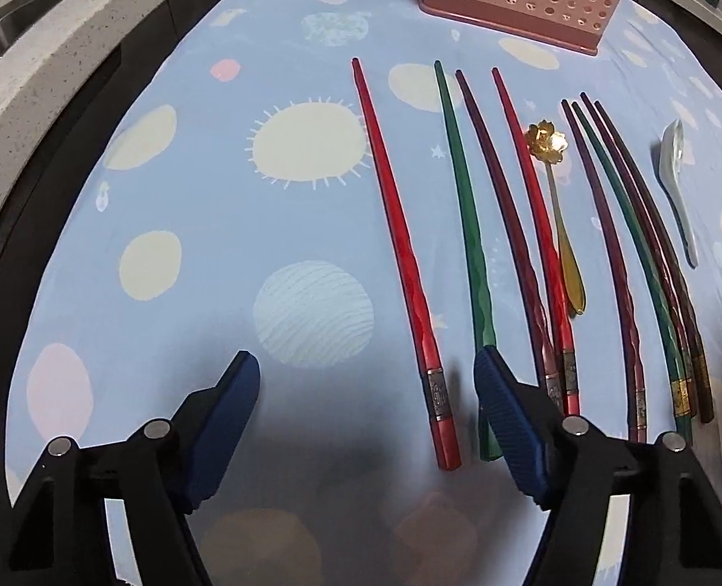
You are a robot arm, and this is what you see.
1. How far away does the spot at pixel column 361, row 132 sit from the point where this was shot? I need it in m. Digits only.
0.187
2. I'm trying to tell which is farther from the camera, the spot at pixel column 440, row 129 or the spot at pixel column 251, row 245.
spot at pixel column 440, row 129
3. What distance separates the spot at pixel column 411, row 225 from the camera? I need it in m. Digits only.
0.166
